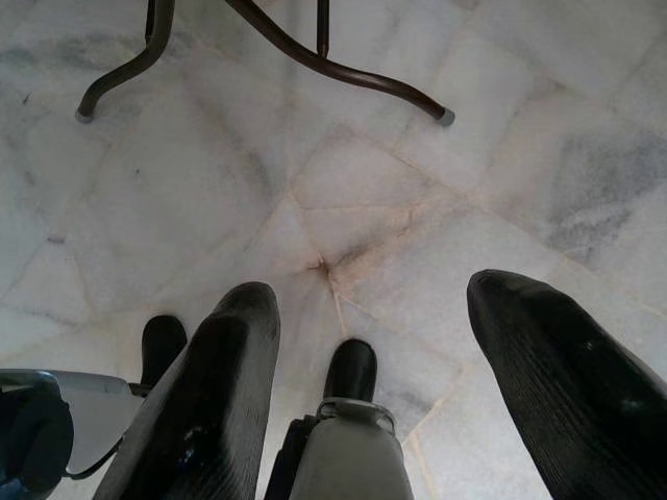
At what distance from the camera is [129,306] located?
2.150ft

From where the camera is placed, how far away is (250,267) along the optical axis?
657 mm

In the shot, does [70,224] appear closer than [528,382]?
No

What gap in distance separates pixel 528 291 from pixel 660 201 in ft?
2.353

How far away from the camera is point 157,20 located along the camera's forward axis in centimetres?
49.4

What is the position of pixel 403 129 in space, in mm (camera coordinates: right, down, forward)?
(112, -189, 674)

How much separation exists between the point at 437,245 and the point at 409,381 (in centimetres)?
20.7

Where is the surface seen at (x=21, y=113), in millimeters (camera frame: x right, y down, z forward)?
(-540, -233, 726)

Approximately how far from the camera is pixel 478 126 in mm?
668

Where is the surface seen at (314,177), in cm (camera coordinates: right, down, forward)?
(-3.1, -11.1, 67.2)

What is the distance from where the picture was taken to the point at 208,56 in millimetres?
712

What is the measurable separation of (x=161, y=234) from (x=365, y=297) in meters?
0.339

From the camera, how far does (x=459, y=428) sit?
0.600 m

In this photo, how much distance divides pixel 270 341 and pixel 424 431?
0.587 m

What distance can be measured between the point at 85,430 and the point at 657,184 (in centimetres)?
79.2

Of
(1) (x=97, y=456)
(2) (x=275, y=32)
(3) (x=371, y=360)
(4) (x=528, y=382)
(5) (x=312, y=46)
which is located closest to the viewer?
(4) (x=528, y=382)

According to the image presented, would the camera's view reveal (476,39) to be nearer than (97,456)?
No

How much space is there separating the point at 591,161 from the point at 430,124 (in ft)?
0.827

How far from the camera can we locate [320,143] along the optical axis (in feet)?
2.229

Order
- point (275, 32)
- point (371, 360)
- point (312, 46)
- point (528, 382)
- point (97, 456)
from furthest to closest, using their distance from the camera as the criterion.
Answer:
point (312, 46) → point (371, 360) → point (275, 32) → point (97, 456) → point (528, 382)

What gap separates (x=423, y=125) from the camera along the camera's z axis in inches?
26.50

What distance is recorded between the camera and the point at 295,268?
2.143 ft
